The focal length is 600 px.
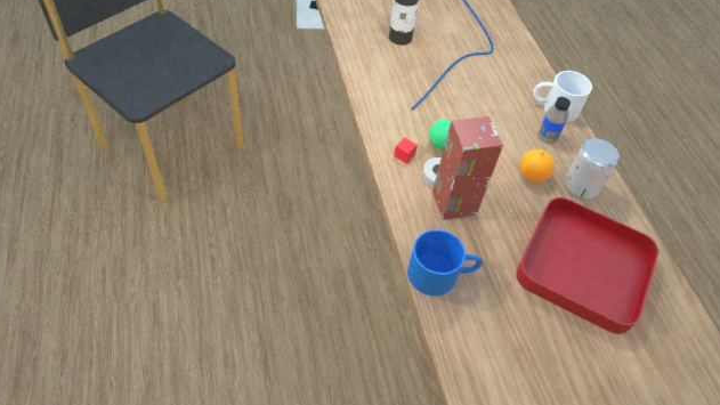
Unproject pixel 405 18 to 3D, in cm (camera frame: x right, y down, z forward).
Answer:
(11.0, -43.9, 142.4)

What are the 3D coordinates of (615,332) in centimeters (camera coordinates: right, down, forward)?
(44.7, 22.7, 105.5)

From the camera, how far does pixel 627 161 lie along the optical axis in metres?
2.596

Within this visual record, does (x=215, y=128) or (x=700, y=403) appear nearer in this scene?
(x=700, y=403)

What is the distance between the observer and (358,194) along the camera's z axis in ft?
7.832

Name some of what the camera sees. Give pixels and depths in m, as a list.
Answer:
- bottle [555,121]: 1.267 m
- can [591,168]: 1.162 m
- mug [571,86]: 1.378 m

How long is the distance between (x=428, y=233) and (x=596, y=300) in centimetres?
33.1

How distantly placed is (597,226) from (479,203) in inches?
9.71

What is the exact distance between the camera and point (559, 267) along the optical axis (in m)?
1.128

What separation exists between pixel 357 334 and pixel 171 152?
107.4 centimetres

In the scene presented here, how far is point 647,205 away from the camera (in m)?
2.455

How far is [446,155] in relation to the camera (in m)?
1.102

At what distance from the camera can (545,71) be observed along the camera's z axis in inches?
57.81

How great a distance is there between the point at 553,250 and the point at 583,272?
66mm

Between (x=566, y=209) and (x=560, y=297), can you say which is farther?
(x=566, y=209)

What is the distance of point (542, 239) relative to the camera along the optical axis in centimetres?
116.4

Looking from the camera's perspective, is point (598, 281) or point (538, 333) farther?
point (598, 281)

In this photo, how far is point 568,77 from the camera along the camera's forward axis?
4.462ft
